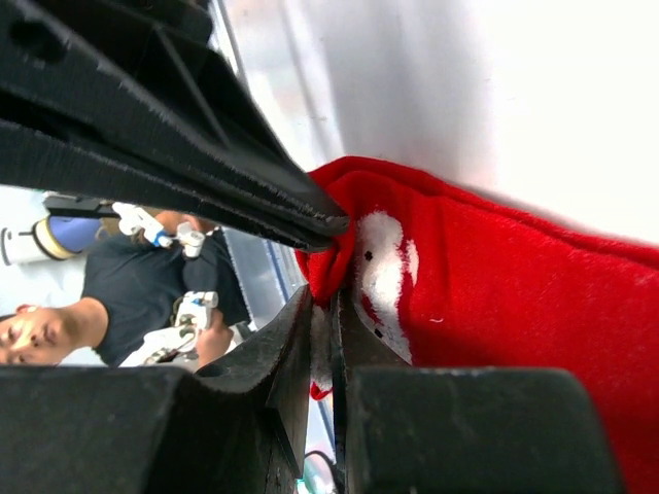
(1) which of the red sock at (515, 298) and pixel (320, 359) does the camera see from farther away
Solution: pixel (320, 359)
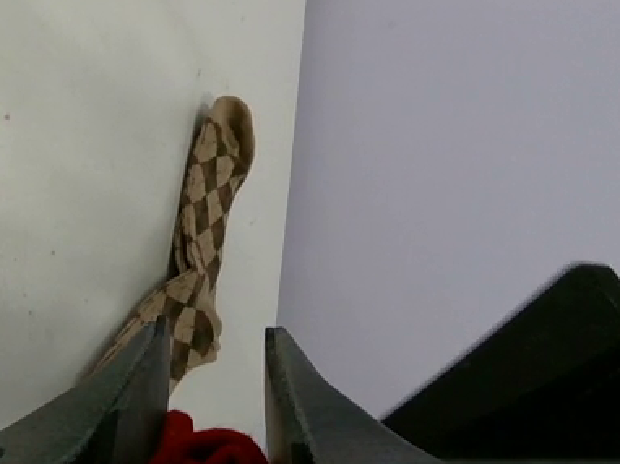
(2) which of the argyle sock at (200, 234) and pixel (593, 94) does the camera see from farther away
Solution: pixel (593, 94)
